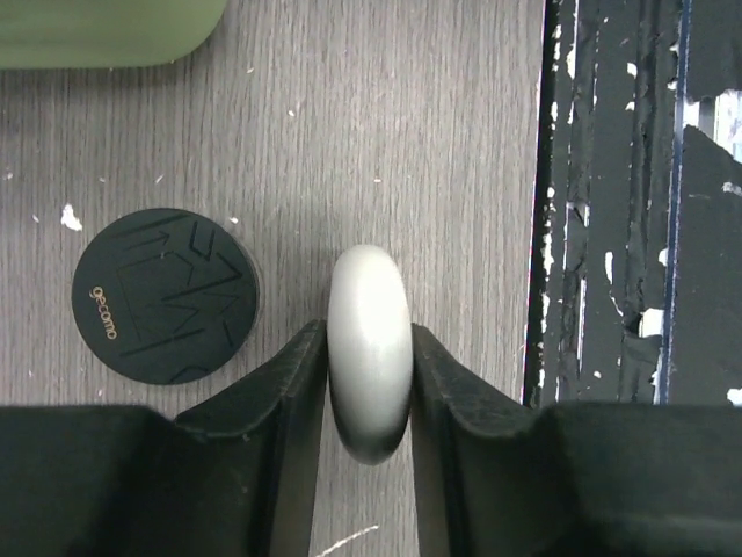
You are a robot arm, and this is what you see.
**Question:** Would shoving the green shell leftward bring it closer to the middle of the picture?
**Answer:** no

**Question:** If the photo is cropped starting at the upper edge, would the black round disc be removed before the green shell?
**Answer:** no

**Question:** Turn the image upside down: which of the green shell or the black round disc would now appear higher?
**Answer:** the black round disc

